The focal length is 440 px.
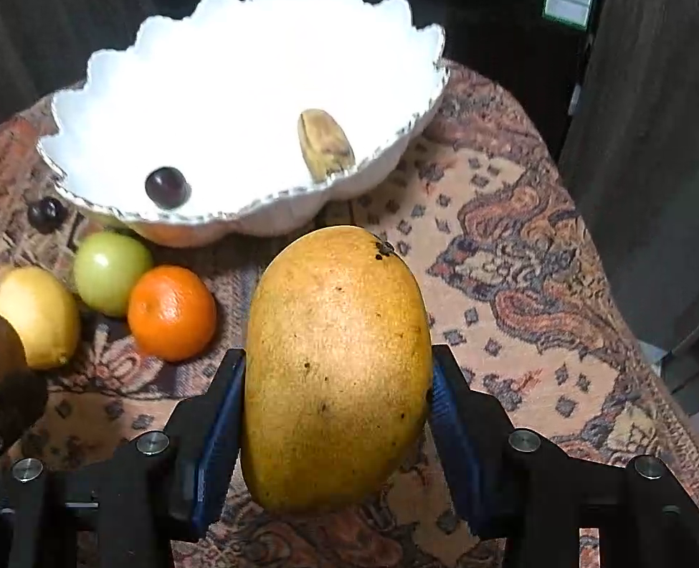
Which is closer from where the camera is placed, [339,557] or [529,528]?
[529,528]

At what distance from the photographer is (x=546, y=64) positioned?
1.208 ft

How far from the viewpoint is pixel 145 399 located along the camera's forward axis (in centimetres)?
20.9

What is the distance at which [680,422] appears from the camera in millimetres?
190

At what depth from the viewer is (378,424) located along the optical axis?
0.096 meters

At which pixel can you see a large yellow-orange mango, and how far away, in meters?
(336,363), 0.098 meters

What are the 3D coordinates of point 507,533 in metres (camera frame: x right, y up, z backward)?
(0.028, -0.044, -0.065)

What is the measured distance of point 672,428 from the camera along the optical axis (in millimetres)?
183

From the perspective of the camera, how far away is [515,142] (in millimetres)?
293

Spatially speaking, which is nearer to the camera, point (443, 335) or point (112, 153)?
point (443, 335)

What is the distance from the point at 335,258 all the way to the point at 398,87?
0.222m

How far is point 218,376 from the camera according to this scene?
103 millimetres

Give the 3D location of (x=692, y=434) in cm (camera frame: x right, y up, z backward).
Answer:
(19.7, -9.2, -18.7)

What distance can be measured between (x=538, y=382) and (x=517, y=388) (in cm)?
1.1

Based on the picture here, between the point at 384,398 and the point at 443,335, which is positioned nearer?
the point at 384,398

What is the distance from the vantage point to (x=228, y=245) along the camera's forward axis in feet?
0.855

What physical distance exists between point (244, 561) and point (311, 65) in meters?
0.348

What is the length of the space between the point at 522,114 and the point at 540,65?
0.114 metres
